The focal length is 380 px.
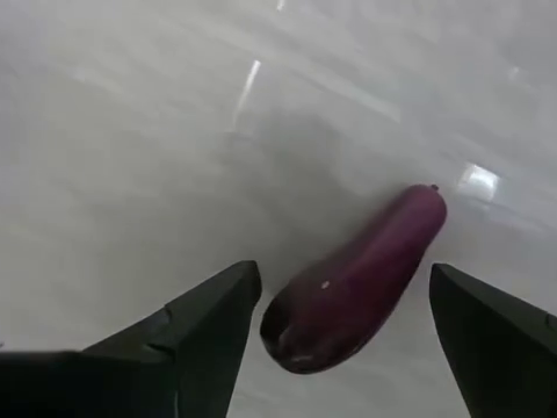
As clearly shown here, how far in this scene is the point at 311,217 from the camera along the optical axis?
10.4cm

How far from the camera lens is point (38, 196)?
10.3 centimetres

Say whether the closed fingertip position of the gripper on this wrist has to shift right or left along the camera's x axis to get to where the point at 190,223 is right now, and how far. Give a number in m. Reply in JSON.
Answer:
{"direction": "left", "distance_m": 0.043}

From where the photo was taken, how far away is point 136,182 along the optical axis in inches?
4.04

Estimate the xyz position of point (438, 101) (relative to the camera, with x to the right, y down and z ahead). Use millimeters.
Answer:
(44, -29, 100)

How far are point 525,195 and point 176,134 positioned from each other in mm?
99

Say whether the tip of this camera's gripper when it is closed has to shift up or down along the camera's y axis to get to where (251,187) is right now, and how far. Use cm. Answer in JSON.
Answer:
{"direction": "up", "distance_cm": 2.5}

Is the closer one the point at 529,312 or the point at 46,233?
the point at 529,312

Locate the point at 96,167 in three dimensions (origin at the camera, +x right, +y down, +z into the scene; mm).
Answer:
(-47, -11, 102)

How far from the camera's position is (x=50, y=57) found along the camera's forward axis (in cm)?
9.8

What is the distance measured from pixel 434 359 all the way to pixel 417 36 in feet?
0.31

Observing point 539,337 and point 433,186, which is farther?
point 433,186

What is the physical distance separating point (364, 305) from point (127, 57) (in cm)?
8.7

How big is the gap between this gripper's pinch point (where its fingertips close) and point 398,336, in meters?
0.03

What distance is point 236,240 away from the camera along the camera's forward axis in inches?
4.13

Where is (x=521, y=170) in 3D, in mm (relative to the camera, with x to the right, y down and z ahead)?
(70, -11, 102)

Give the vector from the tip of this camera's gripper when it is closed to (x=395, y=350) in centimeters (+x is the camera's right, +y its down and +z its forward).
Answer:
(1.6, 2.3, 0.2)

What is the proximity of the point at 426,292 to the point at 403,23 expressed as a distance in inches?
2.95

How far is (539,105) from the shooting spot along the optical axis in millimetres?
100

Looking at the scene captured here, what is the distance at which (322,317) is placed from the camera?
0.09m

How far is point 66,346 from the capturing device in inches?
4.30

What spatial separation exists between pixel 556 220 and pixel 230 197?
0.10 metres

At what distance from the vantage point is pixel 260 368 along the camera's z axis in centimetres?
11.0

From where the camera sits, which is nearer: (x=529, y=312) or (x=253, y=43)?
(x=529, y=312)
